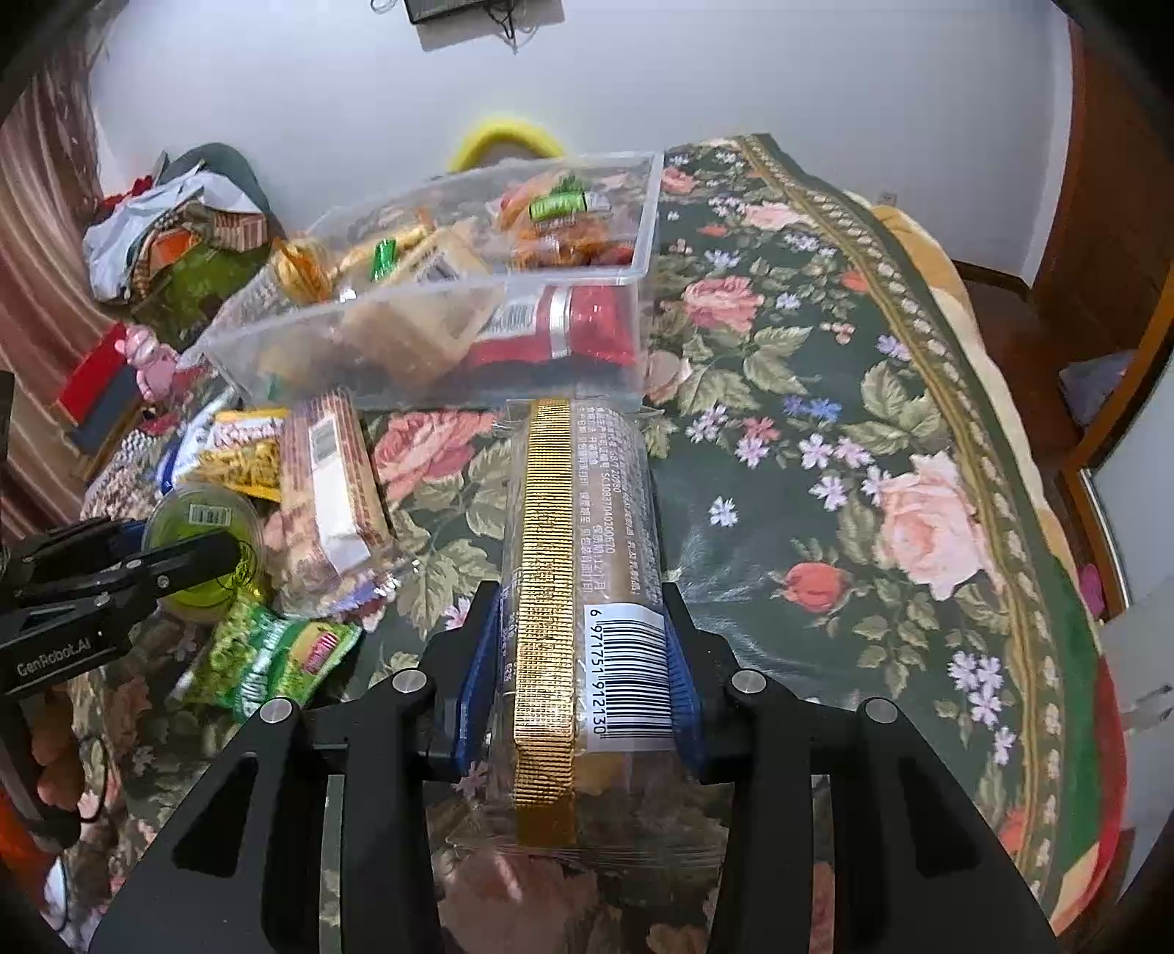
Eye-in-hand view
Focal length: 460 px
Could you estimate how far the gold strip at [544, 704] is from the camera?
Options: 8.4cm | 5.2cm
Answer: 8.4cm
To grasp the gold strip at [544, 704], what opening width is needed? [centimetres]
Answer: 1.2cm.
